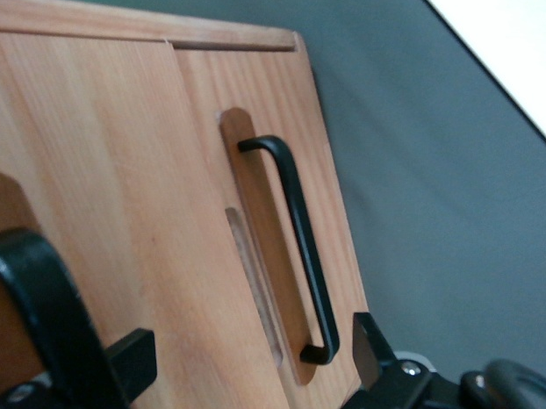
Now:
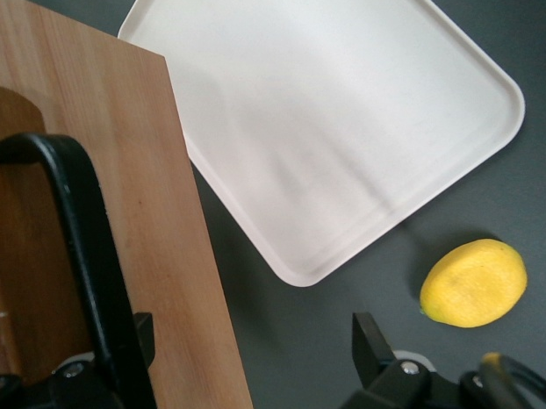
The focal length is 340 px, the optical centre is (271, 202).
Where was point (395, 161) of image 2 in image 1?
out of view
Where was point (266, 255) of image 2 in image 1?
out of view
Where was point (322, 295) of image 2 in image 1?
out of view
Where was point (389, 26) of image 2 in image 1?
out of view
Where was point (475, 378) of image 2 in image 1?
on the gripper
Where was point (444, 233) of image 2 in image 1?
out of view
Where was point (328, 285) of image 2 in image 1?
out of view
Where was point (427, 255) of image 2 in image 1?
out of view
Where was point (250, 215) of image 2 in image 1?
out of view
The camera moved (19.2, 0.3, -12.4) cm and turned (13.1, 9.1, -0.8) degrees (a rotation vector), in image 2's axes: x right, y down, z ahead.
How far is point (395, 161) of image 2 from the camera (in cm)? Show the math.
In image 1: out of view, so can't triangulate
Estimated depth ~ 30.4 cm
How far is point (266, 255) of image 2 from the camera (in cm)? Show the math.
In image 1: out of view, so can't triangulate
Estimated depth ~ 36.8 cm
